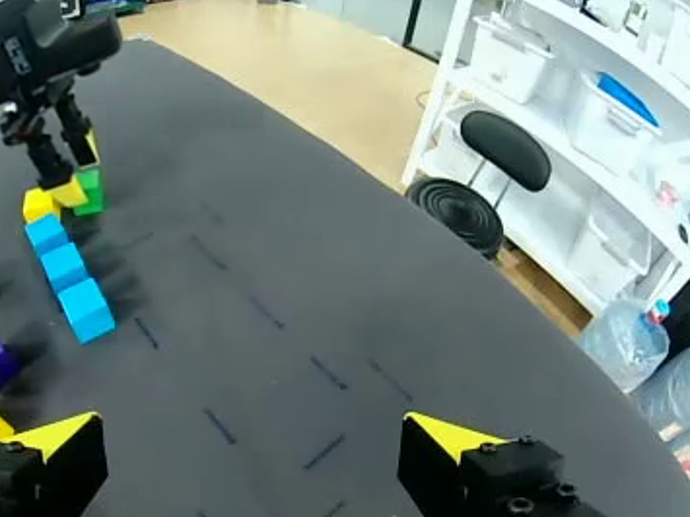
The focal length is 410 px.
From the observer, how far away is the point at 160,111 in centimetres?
47.3

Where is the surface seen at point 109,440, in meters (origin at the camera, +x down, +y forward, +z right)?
(0.116, 0.210, -0.144)

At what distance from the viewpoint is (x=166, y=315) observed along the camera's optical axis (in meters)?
0.28

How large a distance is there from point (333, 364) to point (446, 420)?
0.10 meters

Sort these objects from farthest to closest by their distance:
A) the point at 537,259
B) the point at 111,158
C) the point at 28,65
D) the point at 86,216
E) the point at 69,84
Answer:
the point at 537,259 > the point at 111,158 > the point at 86,216 > the point at 69,84 > the point at 28,65

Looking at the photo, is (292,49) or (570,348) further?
(292,49)

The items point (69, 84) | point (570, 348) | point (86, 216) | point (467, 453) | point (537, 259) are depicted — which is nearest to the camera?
point (467, 453)

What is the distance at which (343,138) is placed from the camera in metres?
1.94

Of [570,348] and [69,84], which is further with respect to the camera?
[570,348]

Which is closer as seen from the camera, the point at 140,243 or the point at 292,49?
the point at 140,243

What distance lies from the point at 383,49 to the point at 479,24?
208.6cm

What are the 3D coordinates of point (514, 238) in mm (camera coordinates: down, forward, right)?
(-82, 1500, 660)

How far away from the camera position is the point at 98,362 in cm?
24.2

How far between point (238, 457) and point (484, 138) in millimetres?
1099

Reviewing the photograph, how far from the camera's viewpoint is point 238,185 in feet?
1.31

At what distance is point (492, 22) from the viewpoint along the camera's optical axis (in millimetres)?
1173

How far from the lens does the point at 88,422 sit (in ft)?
0.27

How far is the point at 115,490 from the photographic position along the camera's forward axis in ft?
0.62

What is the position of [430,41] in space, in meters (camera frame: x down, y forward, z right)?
(-1.927, 3.282, 0.841)

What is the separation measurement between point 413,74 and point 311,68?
792 mm

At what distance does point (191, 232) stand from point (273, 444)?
0.653 feet

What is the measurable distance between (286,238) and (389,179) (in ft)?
4.90

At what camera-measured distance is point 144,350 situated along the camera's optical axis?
25.9cm
